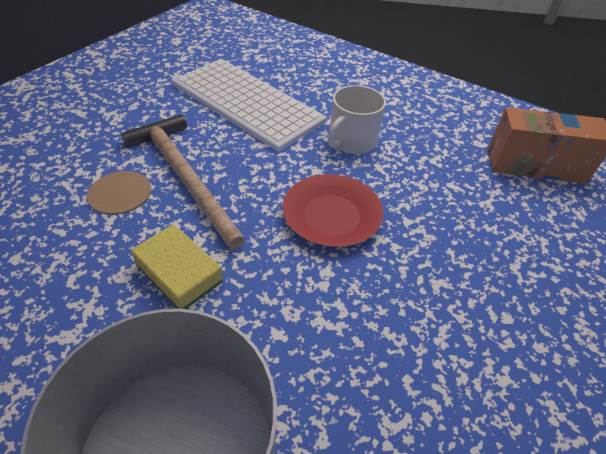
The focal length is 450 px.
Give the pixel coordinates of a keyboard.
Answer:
[250, 104]

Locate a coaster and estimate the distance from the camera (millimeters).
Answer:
(119, 193), 691 millimeters

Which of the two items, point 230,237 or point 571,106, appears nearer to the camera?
point 230,237

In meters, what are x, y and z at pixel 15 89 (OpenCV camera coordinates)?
(-0.562, -0.269, 0.875)

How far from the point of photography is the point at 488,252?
2.128 ft

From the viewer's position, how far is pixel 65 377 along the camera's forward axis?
1.307ft

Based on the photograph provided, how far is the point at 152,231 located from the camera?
0.648m

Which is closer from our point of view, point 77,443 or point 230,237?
point 77,443

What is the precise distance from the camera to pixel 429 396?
50.3 centimetres

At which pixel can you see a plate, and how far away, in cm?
(332, 209), 68.7 cm

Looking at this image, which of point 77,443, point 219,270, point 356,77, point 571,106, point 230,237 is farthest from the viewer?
point 571,106

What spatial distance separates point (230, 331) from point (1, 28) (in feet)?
2.627

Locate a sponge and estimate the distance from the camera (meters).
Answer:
[177,266], 0.566 meters

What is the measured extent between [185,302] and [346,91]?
0.463 m

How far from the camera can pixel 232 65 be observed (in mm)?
946

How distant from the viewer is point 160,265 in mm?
566

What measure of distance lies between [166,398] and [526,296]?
470 mm

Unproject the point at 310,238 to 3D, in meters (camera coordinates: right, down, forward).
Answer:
(0.011, 0.016, 0.627)

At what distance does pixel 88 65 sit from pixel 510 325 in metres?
0.937

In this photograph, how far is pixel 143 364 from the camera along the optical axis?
48.3 centimetres

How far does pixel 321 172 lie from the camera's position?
74.9 cm
